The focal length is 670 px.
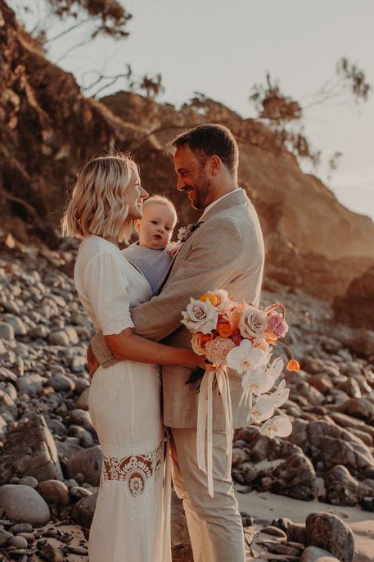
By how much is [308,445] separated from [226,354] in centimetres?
442

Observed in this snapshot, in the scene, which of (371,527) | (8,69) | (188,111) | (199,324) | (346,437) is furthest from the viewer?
(188,111)

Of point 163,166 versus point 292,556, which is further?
point 163,166

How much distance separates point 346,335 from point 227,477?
18375mm

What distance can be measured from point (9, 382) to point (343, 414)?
4.62m

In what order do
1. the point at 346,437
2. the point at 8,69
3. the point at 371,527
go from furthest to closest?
the point at 8,69 > the point at 346,437 > the point at 371,527

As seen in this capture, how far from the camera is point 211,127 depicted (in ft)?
11.7

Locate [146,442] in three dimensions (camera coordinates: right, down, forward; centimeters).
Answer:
(-20, 80, 332)

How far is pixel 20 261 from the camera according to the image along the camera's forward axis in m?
14.4

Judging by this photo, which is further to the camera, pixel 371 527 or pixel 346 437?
pixel 346 437

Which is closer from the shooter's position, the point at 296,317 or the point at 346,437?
the point at 346,437

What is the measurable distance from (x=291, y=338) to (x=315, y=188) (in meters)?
61.2

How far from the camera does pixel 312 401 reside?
33.5 ft

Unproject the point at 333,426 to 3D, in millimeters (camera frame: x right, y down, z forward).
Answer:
(1612, 1598, 7332)

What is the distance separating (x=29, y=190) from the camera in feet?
55.4

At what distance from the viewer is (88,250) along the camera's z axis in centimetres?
328

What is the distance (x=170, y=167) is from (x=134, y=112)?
337cm

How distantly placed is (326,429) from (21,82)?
14536mm

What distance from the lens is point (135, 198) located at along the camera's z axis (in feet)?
11.3

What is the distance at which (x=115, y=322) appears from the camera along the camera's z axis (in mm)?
3191

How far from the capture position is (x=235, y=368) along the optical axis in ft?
9.50

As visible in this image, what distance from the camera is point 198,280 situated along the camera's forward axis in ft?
10.3

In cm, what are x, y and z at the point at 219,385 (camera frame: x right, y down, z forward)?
(16, 50, 317)
